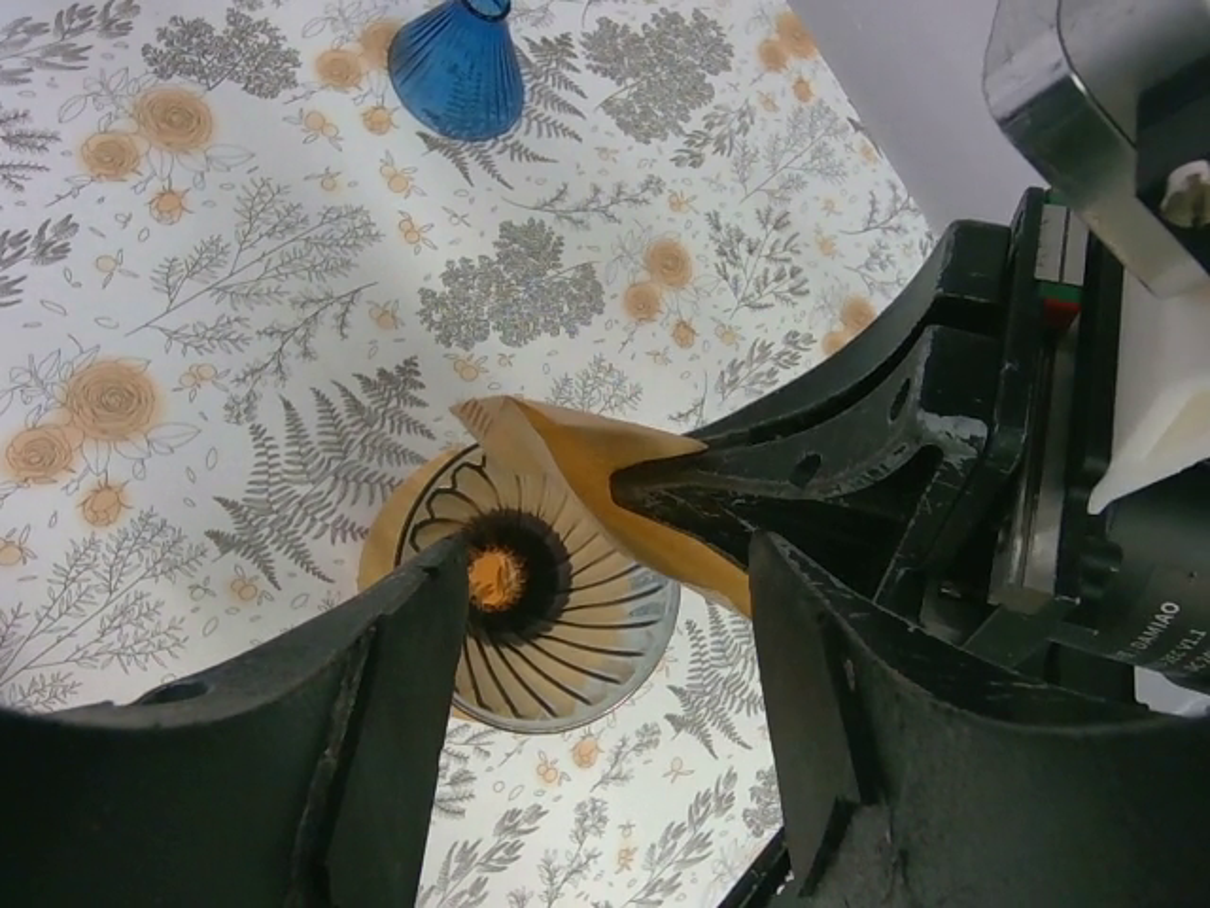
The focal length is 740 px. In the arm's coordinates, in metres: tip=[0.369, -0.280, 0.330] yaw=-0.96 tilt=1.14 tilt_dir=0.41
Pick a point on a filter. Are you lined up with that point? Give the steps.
Filter: at (568, 454)
Spot straight below the gripper: (404, 606)
Error right in the image ~ 0.011 m
Error up in the image ~ 0.034 m
Image right, in the arm's axes = (cos(yaw), sin(yaw)) = (cos(-0.96), sin(-0.96)) = (0.574, -0.819)
Image up, in the arm's axes = (-sin(yaw), cos(yaw)) = (0.819, 0.574)
Move = error right * image right + error up * image up = 0.011 * (0.574, -0.819) + 0.034 * (0.819, 0.574) = (0.034, 0.011) m
Goal = tip + move = (0.369, -0.280) + (0.034, 0.011) = (0.403, -0.269) m
Length of the move = sqrt(0.034**2 + 0.011**2) = 0.036 m
Lined up (within 0.02 m)? 0.036 >= 0.02, so no
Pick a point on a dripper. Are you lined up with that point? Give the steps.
Dripper: at (460, 91)
Spot straight below the gripper: (404, 606)
Error right in the image ~ 0.011 m
Error up in the image ~ 0.329 m
Image right, in the arm's axes = (cos(yaw), sin(yaw)) = (cos(-0.96), sin(-0.96)) = (0.574, -0.819)
Image up, in the arm's axes = (-sin(yaw), cos(yaw)) = (0.819, 0.574)
Move = error right * image right + error up * image up = 0.011 * (0.574, -0.819) + 0.329 * (0.819, 0.574) = (0.276, 0.180) m
Goal = tip + move = (0.369, -0.280) + (0.276, 0.180) = (0.645, -0.100) m
Length of the move = sqrt(0.276**2 + 0.180**2) = 0.330 m
Lined up (within 0.02 m)? 0.330 >= 0.02, so no
